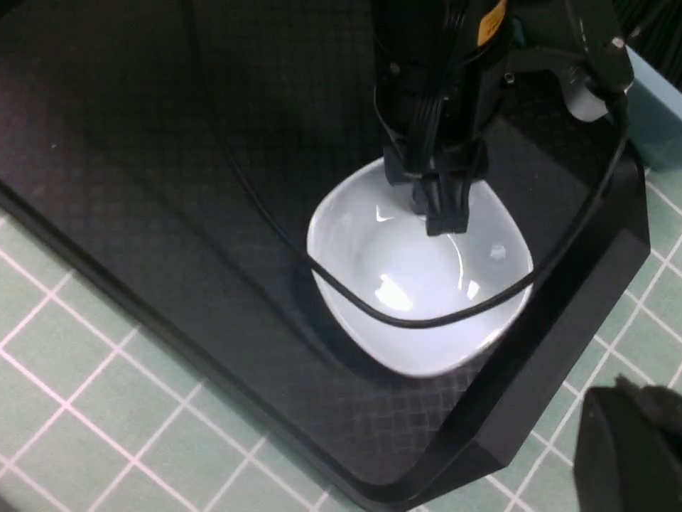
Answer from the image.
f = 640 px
(1) What's the z-distance of the point at (406,181) from the camera?
Solution: ~12.9 inches
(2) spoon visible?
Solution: no
(3) Find a plate and give the pixel.
Solution: (414,284)
(4) Give me the depth of the point at (277,246).
Solution: ~15.6 inches
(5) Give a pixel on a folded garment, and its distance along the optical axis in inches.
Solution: I can't find the folded garment in this picture.
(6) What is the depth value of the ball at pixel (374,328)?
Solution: There isn't a ball in this view.
